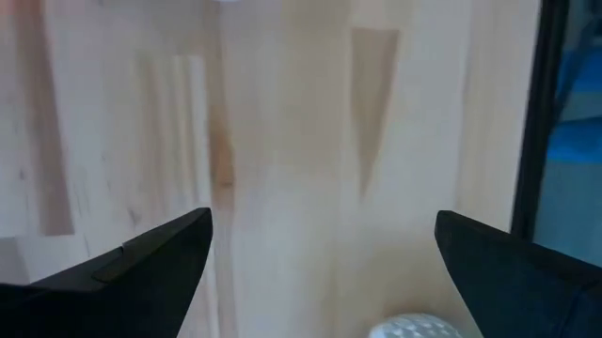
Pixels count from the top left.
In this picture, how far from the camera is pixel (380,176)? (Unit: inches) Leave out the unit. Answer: 8.6
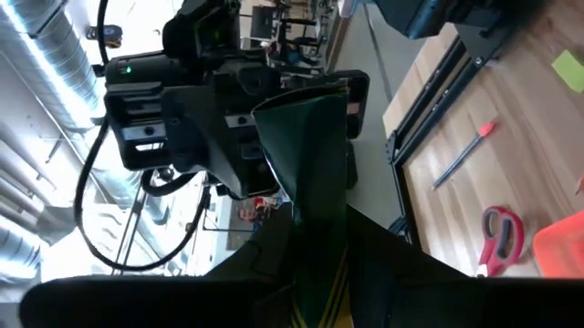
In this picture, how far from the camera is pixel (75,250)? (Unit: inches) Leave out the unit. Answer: 122.4
